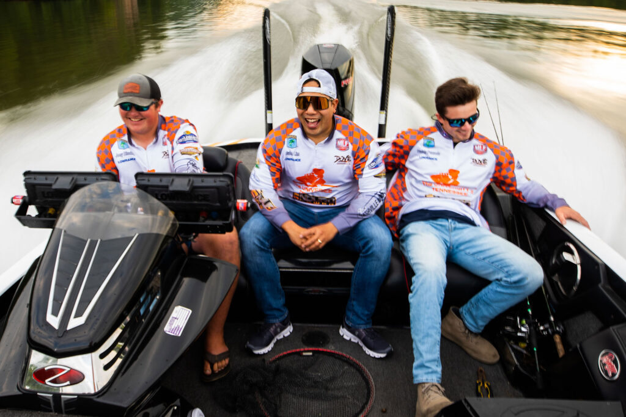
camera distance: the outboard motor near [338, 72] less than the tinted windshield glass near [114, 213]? no
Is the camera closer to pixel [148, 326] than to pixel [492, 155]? yes
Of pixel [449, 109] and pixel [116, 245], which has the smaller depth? pixel [116, 245]
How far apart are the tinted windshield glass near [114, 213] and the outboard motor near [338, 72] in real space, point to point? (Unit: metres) 1.92 m
